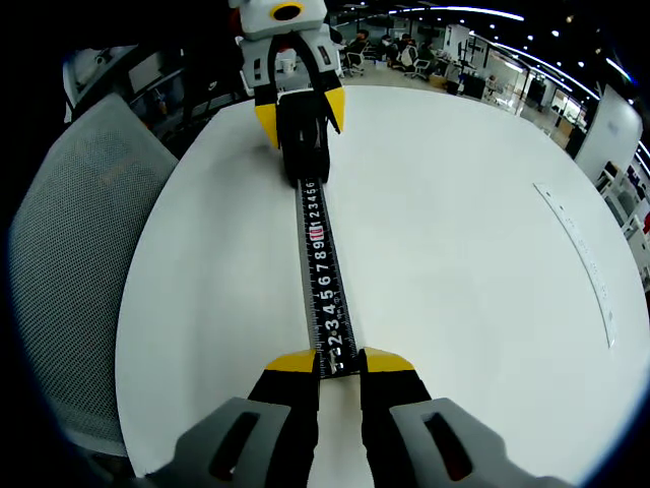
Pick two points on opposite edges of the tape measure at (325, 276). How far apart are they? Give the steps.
Real size ≈ 2.4 cm
Edges: (304, 281), (339, 274)
Size in the image = √((339 - 304)² + (281 - 274)²) = 36 px
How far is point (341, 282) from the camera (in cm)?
14.2
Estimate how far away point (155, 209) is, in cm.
21.2
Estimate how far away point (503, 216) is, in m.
0.187
